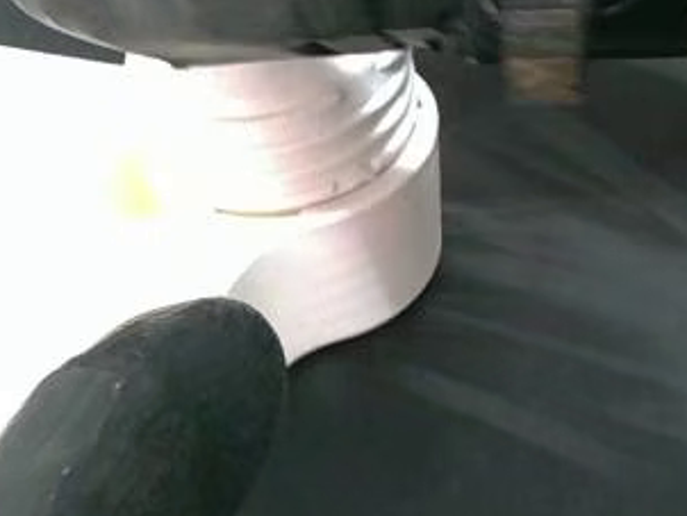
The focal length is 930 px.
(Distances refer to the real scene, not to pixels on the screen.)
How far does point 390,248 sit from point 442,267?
0.074 feet

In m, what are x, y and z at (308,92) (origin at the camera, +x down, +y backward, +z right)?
(-0.022, -0.126, -0.004)

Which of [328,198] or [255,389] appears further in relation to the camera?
[328,198]

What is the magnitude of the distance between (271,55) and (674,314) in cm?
8.7

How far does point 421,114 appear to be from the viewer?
5.74 inches

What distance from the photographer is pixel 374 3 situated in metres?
0.091

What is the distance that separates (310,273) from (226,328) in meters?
0.056

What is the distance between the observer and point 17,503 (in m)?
0.064

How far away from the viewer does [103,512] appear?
66 millimetres

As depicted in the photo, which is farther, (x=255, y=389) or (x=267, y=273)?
(x=267, y=273)

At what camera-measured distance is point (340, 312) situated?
0.152 metres

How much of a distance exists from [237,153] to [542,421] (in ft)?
0.198

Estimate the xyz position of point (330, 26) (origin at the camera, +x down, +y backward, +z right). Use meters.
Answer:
(-0.023, -0.093, -0.001)

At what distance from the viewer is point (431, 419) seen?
0.469ft

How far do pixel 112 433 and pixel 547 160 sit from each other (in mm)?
130

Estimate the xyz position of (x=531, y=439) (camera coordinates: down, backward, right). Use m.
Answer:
(0.027, -0.137, 0.028)

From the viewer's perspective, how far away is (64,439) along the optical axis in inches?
2.70

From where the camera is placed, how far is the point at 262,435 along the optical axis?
9.2 cm

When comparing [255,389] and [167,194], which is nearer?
[255,389]

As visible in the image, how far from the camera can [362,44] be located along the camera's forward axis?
9.7cm
